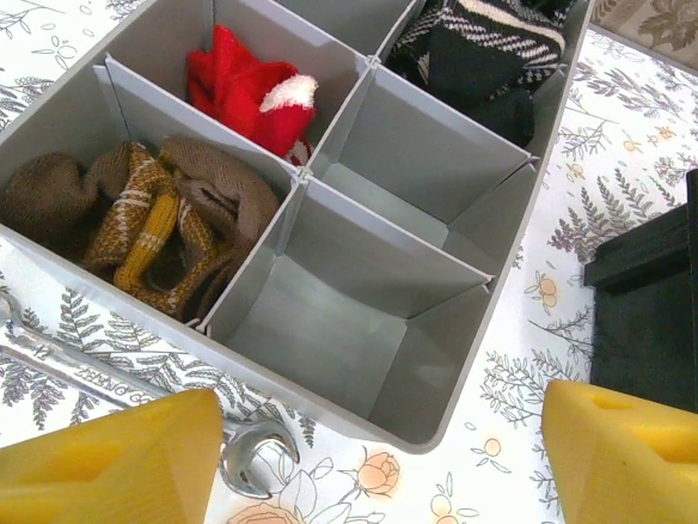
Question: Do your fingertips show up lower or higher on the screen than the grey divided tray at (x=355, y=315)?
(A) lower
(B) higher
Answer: (A)

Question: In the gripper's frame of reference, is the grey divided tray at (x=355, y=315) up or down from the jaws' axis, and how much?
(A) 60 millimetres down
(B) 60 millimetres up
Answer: (A)

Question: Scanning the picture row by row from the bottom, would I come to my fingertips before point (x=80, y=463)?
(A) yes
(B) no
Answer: (B)

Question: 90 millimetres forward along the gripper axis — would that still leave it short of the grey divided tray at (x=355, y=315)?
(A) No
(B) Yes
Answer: (B)

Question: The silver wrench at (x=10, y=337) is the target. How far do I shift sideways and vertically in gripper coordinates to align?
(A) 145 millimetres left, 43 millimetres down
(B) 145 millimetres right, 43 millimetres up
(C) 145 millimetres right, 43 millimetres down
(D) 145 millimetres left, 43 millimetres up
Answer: (A)

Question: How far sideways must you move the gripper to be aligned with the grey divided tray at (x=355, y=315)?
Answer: 10 millimetres left

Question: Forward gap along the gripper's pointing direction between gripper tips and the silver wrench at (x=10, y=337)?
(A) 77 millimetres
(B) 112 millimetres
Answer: (A)

